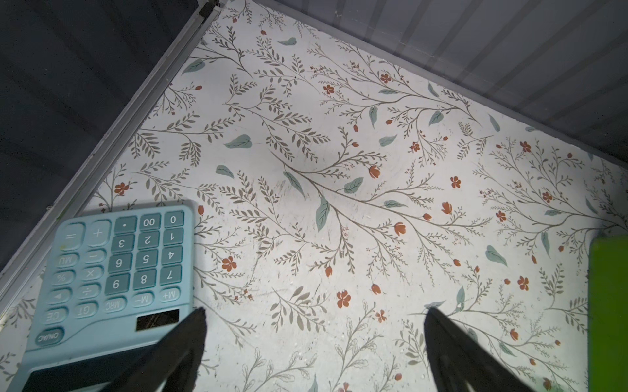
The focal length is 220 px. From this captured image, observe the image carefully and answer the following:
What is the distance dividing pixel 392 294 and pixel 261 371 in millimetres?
154

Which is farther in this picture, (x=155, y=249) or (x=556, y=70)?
(x=556, y=70)

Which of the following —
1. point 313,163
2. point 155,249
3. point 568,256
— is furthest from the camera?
point 568,256

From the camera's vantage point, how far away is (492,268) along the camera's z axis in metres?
0.277

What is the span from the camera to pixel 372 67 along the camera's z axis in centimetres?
33.4

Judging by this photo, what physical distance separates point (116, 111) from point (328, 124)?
11.40 inches

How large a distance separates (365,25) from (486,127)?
242 mm

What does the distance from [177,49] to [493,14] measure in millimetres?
453

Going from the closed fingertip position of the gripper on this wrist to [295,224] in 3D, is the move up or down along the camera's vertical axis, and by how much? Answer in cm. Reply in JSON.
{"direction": "up", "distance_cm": 2.0}

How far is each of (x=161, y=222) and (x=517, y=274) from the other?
0.422 metres

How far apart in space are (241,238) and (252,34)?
27.1 centimetres

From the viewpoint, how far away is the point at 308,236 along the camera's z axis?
0.253m

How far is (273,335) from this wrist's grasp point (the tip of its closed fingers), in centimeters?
15.6

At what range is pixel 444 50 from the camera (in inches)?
13.58

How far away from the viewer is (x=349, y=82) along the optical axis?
1.049ft

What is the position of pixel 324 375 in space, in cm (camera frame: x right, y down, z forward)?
(1.0, 16.7, 21.9)

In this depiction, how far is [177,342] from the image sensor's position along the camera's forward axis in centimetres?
7.5

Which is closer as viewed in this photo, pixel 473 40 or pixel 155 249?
pixel 155 249

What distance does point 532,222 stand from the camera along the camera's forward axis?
0.999ft

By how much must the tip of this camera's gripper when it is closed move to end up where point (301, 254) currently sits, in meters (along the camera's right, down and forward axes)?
(-0.013, 0.011, 0.152)

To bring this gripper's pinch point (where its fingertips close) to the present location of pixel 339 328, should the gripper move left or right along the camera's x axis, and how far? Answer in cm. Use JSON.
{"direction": "right", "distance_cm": 2.7}

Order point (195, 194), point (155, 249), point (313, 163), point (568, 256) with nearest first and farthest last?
point (155, 249) < point (195, 194) < point (313, 163) < point (568, 256)

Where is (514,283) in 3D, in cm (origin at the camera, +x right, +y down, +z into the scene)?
(25.2, 10.3, 27.6)

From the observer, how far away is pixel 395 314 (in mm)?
245

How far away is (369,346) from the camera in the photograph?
0.761ft

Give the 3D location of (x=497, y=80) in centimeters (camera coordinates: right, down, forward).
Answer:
(29.4, -17.4, 35.5)

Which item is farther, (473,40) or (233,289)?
(473,40)
